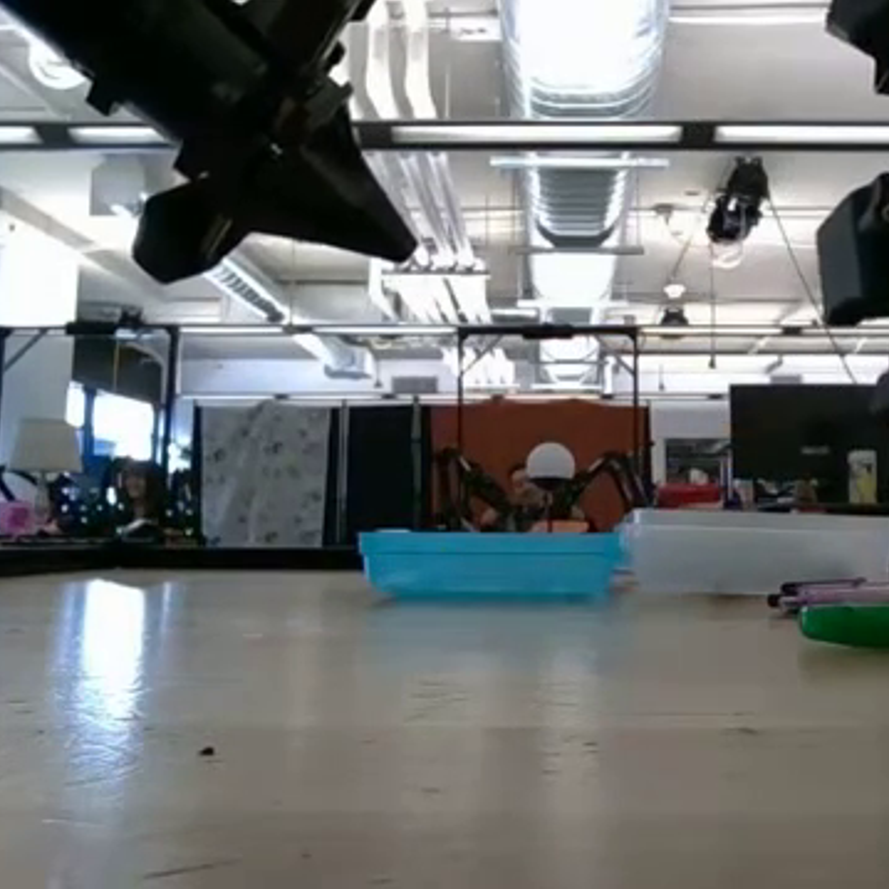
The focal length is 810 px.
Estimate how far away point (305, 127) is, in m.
0.341
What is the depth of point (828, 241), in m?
0.251
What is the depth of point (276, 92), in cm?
35.0
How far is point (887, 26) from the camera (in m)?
0.222
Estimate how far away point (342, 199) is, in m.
0.369
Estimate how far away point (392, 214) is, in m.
0.395
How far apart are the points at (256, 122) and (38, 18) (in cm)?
9.0
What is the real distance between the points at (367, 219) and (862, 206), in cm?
23.5
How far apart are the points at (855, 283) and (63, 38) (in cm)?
33.0
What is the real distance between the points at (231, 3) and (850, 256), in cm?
30.1
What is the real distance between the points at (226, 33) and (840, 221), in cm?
27.5
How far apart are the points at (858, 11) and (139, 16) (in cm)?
27.7
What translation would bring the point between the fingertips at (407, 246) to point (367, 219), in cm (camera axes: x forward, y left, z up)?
-2.3, 1.4, 0.7
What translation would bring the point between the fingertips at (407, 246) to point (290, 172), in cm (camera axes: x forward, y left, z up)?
-4.7, 4.2, 2.1
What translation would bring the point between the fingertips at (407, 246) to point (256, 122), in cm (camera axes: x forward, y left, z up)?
-4.7, 5.8, 4.3
